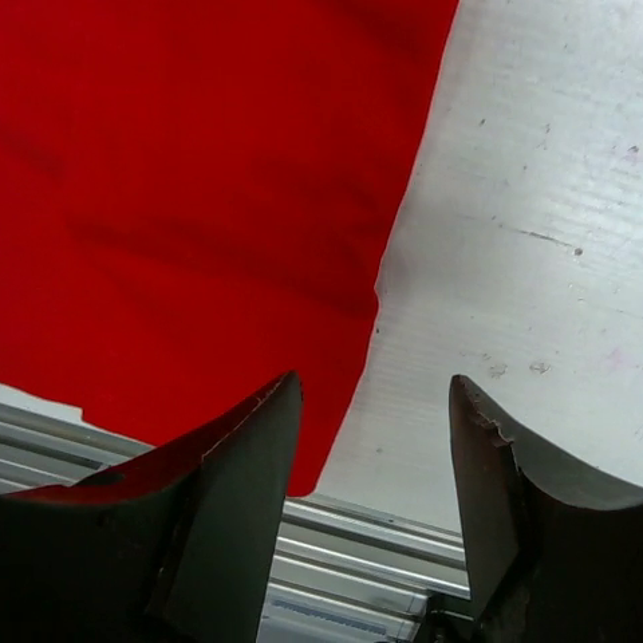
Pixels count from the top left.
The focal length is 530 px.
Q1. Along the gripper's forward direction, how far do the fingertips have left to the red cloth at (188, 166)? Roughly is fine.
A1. The red cloth at (188, 166): 3 inches.

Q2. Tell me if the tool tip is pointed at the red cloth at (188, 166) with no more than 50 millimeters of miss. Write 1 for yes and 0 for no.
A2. 0

